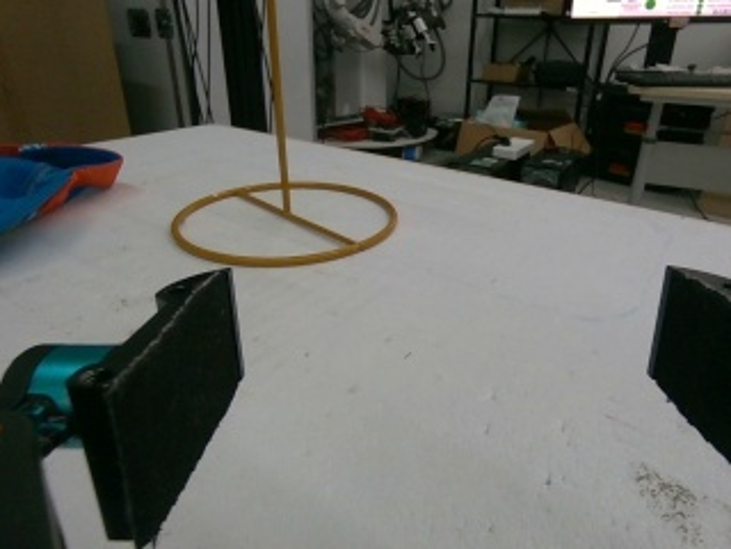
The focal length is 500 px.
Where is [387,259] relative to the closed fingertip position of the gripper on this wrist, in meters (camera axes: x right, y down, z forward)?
(-0.001, -0.016, 0.195)

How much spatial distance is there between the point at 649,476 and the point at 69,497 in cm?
18.3

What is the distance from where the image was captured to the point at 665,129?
7.642 ft

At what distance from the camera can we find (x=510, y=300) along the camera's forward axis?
26.0cm

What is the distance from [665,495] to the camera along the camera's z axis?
0.150 metres

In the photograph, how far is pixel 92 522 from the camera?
0.147m

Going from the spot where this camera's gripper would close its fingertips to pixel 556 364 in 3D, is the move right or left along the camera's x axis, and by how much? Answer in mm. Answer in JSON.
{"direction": "right", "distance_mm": 68}

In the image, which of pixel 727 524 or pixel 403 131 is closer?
pixel 727 524

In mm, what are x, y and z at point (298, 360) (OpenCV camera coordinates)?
(-29, 37, 217)

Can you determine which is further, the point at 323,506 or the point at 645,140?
the point at 645,140

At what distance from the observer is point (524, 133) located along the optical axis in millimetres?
2357

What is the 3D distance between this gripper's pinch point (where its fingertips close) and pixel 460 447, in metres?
0.082

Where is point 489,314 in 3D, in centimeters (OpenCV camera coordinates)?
(6.3, 2.0, 24.8)

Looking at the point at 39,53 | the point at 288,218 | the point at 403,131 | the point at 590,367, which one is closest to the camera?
the point at 590,367

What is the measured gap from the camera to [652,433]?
6.84 inches

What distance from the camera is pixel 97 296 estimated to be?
0.269m

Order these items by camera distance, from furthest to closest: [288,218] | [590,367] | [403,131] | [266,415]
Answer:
[403,131]
[288,218]
[590,367]
[266,415]

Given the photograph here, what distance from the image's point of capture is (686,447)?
0.168m

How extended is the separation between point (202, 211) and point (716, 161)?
1772 mm

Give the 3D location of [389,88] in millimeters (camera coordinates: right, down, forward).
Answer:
(159, -1209, 3214)

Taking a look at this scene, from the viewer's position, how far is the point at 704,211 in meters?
2.273

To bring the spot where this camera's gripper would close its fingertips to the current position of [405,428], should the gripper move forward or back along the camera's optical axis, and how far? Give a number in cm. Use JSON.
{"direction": "forward", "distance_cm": 6.7}

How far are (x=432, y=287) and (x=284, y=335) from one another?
0.088 m

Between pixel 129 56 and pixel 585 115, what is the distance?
229.8 centimetres

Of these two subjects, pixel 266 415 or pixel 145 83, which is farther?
pixel 145 83

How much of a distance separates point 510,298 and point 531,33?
10.037 feet

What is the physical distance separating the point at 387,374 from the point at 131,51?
233.1cm
